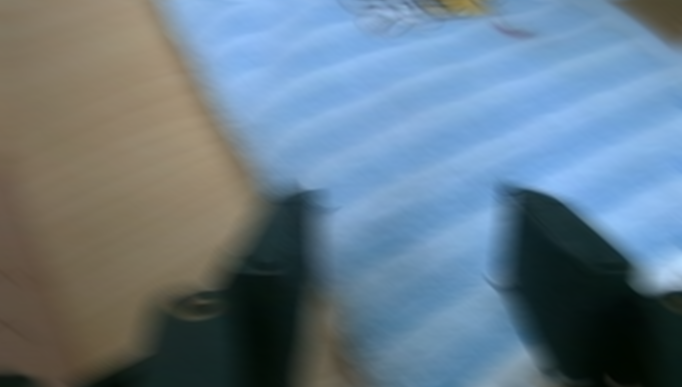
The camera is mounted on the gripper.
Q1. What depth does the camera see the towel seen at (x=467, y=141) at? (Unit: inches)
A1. 5.8 inches

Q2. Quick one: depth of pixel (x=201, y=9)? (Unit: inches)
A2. 7.5 inches

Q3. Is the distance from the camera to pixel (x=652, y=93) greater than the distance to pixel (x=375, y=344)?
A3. yes

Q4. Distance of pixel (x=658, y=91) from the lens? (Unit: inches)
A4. 6.3 inches

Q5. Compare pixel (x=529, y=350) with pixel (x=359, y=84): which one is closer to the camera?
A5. pixel (x=529, y=350)

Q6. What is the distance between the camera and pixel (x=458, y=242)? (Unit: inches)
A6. 5.1 inches

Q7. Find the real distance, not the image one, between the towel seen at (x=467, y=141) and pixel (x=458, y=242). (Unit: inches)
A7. 1.4 inches

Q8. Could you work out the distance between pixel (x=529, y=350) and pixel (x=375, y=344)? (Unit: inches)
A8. 1.5 inches

